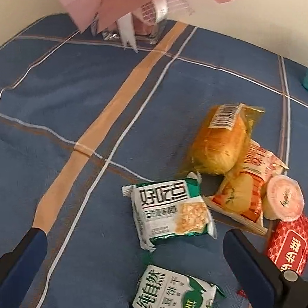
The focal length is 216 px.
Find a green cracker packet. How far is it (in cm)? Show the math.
Location: (171, 210)
Edge pixels: (134, 220), (205, 204)
Size in the image = sqrt((205 - 134)**2 + (220 - 204)**2) = 73 px
Physical size ~ 6.3 cm
Distance = focal length * physical size / size in the image = 216 * 6.3 / 73 = 18.6 cm
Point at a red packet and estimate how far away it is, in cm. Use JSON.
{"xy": [291, 249], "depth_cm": 16.4}
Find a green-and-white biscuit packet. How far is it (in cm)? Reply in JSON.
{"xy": [175, 302], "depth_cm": 14.2}
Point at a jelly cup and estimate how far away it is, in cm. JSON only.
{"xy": [284, 198], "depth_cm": 16.5}
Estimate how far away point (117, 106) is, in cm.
27.0
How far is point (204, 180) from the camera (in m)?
0.215
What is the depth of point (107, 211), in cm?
20.4
